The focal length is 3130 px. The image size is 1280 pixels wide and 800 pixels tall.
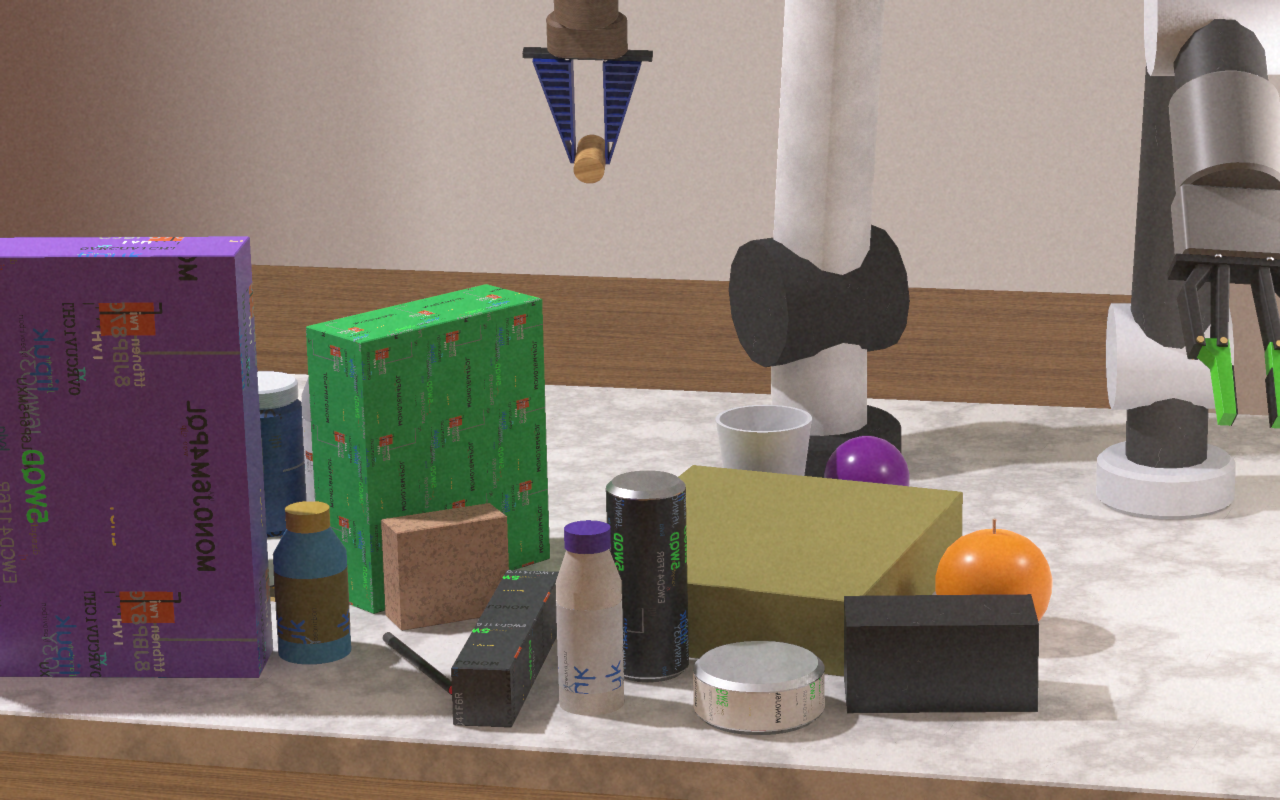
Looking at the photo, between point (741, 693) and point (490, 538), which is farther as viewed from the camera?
point (490, 538)

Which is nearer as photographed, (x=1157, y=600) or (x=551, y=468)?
(x=1157, y=600)

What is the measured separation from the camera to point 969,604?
6.706ft

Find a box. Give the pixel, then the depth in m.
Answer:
[443,564], 2.189 m

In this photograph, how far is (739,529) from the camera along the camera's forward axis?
2.218 m

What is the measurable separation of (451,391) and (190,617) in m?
0.262

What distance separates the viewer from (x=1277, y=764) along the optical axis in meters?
1.932

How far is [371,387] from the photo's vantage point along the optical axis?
2.181 m

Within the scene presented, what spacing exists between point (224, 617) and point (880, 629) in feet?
1.449

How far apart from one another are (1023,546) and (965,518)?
0.901ft

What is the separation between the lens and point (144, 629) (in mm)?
2103

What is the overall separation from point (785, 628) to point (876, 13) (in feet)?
1.790

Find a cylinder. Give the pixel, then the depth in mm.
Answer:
[590,159], 2845 mm

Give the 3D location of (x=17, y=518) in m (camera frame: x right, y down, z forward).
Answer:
(-0.415, 0.079, 2.087)

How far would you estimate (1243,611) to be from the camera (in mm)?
2192

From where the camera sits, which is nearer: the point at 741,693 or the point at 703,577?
the point at 741,693

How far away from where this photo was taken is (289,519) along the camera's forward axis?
2118mm

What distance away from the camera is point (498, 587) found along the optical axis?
7.063 ft

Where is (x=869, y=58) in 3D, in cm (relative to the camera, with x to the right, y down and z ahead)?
(17.6, -26.2, 240.3)
